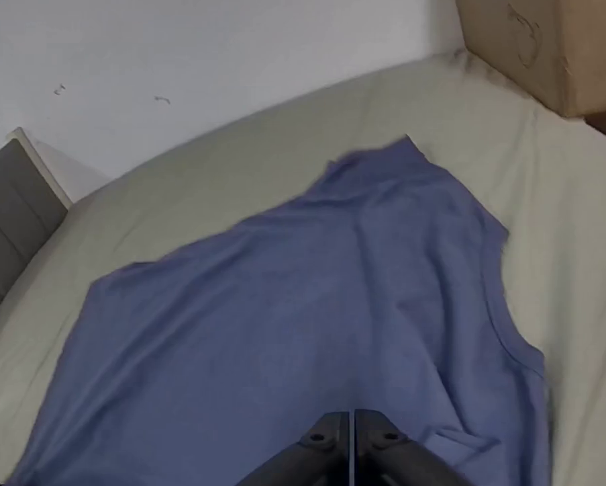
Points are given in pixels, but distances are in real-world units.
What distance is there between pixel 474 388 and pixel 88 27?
1.342 meters

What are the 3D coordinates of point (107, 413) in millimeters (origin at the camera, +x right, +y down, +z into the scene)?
(-243, 201, 398)

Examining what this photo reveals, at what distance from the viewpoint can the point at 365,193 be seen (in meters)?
0.509

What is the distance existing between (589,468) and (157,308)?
1.736 feet

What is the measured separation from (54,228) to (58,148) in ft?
0.971

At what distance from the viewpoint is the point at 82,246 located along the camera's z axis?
0.881 meters

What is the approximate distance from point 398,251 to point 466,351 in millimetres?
151

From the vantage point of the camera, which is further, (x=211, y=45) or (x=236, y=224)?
(x=211, y=45)

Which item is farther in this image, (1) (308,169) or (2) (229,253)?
(1) (308,169)

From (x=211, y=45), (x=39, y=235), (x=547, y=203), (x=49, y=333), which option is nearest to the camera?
(x=547, y=203)

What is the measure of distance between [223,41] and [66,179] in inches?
32.51

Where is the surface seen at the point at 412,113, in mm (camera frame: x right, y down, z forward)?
(207, -252, 691)

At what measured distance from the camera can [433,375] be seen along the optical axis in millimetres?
288

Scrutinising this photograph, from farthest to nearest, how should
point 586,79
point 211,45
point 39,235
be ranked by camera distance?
point 39,235 > point 211,45 > point 586,79

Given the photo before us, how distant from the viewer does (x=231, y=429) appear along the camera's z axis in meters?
0.323

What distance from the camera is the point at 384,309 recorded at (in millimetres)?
361

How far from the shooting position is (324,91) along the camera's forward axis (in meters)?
1.038

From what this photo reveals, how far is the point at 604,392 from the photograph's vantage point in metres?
0.208

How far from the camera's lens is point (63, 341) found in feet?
1.878

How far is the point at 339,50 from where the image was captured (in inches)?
39.93

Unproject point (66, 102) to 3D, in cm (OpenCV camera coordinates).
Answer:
(-83.4, -48.9, 112.4)

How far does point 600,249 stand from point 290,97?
0.986 meters
